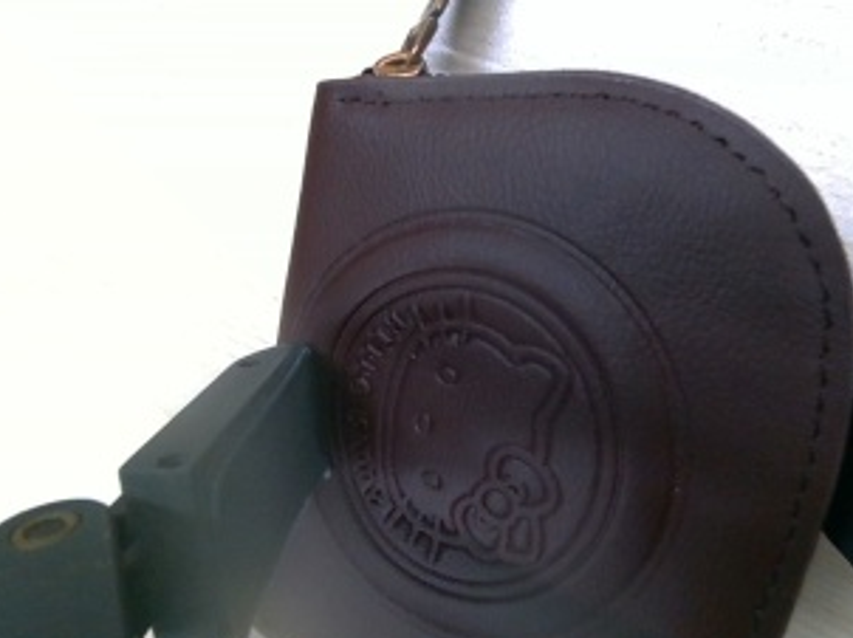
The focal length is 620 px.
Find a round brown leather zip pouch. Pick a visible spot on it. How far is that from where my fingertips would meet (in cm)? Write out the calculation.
Where the fingertips would meet: pixel (539, 374), depth ≈ 11.2 cm
Round brown leather zip pouch: pixel (569, 300), depth ≈ 8.3 cm
Ahead = object depth - fingertip depth = 8.3 - 11.2 = -2.9 cm
Right of the fingertips ≈ 0.2 cm
Down from the fingertips ≈ -1.2 cm
Distance = √(ahead² + right² + down²) = √((-2.9)² + 0.2² + (-1.2)²) = 3.1 cm
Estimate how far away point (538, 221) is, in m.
0.08
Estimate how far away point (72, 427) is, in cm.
15.7
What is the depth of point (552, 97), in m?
0.08
